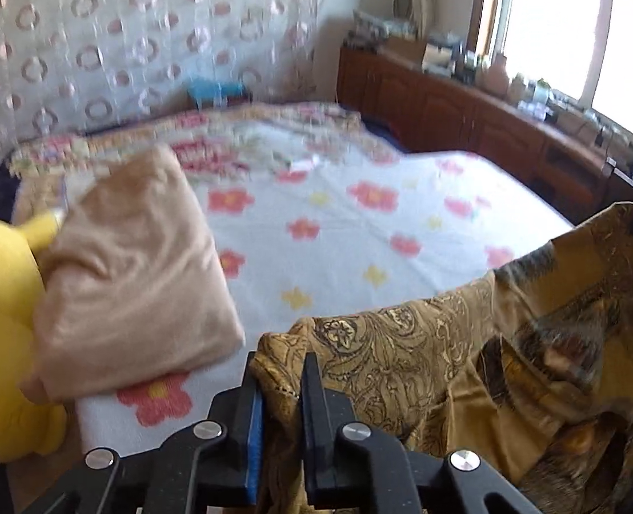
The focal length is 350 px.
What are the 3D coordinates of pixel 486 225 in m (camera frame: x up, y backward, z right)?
(0.043, -0.418, 0.220)

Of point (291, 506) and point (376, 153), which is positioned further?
point (376, 153)

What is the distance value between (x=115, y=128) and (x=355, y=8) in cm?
164.6

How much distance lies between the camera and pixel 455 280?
32.5 centimetres

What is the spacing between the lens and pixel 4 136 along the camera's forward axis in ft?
4.068

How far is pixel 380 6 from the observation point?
1.890 m

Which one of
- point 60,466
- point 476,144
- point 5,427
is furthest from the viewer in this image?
point 476,144

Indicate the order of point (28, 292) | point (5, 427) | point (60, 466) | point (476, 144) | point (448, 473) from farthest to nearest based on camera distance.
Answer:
1. point (476, 144)
2. point (28, 292)
3. point (60, 466)
4. point (5, 427)
5. point (448, 473)

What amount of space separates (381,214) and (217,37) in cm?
179.2

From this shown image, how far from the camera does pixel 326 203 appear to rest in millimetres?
396

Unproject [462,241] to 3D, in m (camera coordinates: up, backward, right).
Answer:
(0.019, -0.380, 0.167)

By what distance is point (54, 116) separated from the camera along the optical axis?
1374 mm

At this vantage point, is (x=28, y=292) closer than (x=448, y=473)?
No

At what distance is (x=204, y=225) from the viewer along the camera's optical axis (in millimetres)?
316

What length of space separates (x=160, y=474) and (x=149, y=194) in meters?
0.307

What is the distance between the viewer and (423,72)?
1564mm

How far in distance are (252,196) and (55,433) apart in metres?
0.402

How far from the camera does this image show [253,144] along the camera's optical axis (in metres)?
1.124

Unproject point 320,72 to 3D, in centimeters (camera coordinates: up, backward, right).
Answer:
(117.7, -203.6, 4.6)

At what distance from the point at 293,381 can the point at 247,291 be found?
0.191 metres

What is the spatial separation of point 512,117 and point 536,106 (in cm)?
18.6

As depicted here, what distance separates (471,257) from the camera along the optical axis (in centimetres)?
36.1

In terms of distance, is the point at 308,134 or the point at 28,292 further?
the point at 308,134
